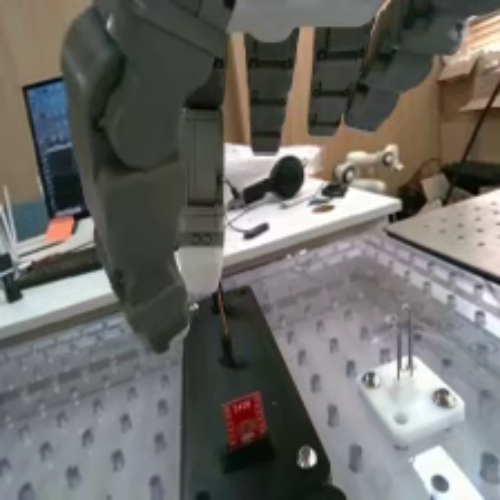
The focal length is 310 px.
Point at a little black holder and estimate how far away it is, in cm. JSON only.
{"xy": [248, 456], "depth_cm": 14.7}
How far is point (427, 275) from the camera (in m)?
0.274
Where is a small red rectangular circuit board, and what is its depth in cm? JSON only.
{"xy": [246, 418], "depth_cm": 15.0}
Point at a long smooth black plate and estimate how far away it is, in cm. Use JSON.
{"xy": [199, 385], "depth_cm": 20.0}
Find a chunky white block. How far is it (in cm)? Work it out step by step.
Location: (411, 400)
Edges: (377, 416), (432, 373)
Span in pixels = sqrt((432 - 377)^2 + (416 - 373)^2) = 70 px
Real span: about 3.9 cm
Distance from the camera = focal length * real span / span in pixels = 310 * 3.9 / 70 = 17.3 cm
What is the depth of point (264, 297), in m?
0.307
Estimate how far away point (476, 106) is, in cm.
253.7
